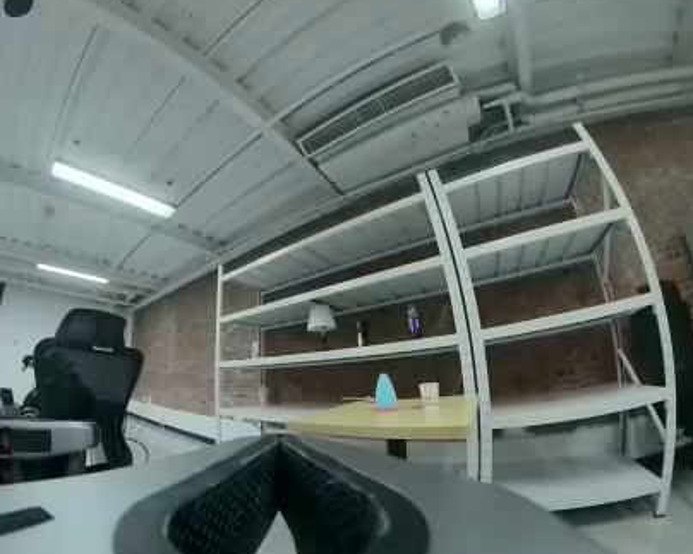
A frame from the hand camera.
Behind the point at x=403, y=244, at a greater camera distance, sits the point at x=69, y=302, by 1.22 meters.
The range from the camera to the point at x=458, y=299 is 1.32 meters.
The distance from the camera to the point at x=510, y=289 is 1.79 meters.
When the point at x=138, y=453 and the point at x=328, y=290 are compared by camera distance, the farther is the point at x=138, y=453.
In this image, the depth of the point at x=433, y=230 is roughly 2.01 meters.
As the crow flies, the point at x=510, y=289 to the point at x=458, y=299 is 0.76 meters.
